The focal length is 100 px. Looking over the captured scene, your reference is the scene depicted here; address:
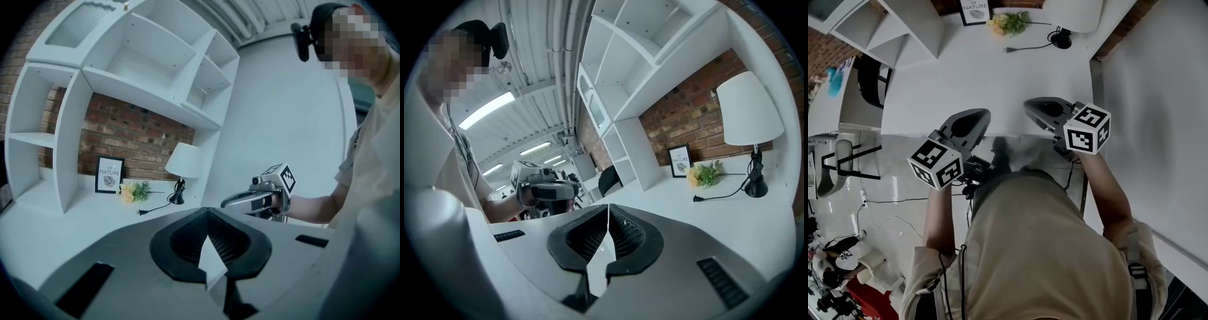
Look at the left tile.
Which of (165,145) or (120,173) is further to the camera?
(165,145)

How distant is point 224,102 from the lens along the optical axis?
0.563m

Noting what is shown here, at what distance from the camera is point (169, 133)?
27.42 inches

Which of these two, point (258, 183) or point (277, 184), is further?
point (258, 183)

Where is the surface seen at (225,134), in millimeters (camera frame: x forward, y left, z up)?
(678, -181, 181)

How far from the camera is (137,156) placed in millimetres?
590

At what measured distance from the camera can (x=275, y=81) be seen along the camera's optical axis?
0.525 metres

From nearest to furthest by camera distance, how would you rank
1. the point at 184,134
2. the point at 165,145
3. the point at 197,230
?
the point at 197,230, the point at 165,145, the point at 184,134

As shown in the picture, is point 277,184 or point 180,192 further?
point 180,192

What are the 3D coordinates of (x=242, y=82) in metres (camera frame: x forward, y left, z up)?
(0.704, -0.365, 0.685)

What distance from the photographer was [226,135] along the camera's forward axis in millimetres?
674

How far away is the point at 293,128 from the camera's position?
0.423m

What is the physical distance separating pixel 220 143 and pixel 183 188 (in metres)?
0.392

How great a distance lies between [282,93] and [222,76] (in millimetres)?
434

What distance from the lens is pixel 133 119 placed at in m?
0.522

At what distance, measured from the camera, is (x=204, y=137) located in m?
0.679

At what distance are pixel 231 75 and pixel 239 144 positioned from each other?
481mm

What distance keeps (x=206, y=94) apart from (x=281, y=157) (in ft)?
2.237

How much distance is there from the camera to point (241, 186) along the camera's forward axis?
0.533m

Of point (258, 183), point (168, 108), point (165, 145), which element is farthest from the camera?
point (165, 145)

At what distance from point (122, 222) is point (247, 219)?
0.459m

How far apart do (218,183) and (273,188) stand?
0.470 meters

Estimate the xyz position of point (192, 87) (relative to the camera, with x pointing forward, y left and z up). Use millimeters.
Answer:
(632, 56, 526)
